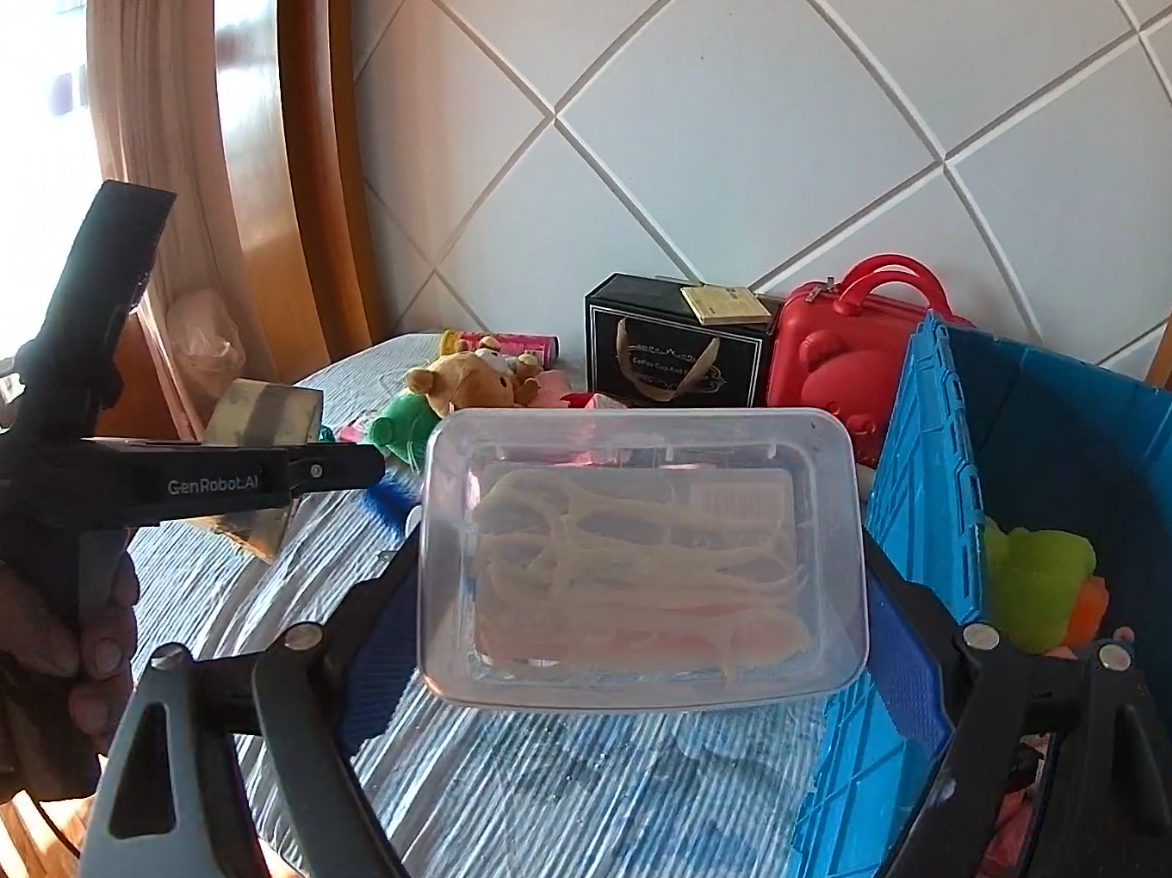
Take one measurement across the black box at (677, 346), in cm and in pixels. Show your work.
True size ~ 27.7 cm
Edge pixels: (587, 334), (770, 359)
Size in the image = sqrt((770 - 587)**2 + (359 - 334)**2) = 185 px
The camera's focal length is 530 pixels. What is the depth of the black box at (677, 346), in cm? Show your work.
Distance from the camera = focal length * true size / size in the image = 530 * 27.7 / 185 = 79.4 cm
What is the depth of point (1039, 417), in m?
0.47
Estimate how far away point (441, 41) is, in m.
0.76
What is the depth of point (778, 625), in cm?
8.7
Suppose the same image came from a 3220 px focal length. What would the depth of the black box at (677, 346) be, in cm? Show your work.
Distance from the camera = focal length * true size / size in the image = 3220 * 27.7 / 185 = 482.1 cm
